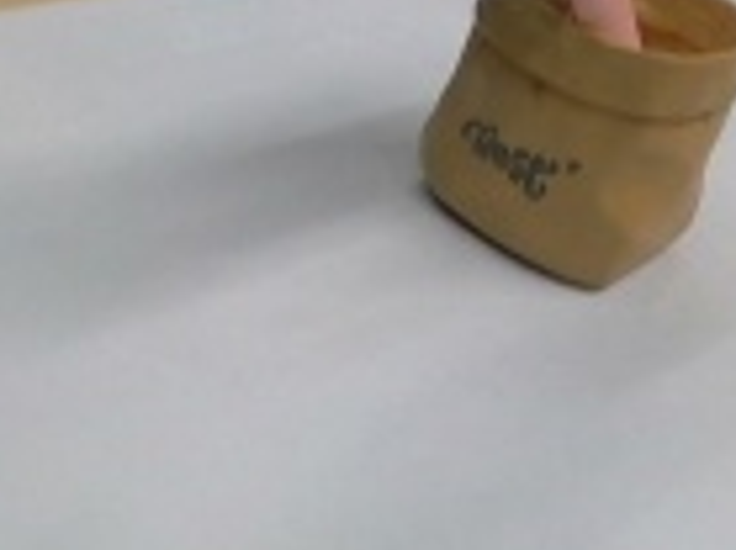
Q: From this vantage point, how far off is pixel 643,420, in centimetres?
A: 29.4
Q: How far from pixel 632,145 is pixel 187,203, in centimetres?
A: 12.7
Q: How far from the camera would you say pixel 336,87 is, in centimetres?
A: 41.1
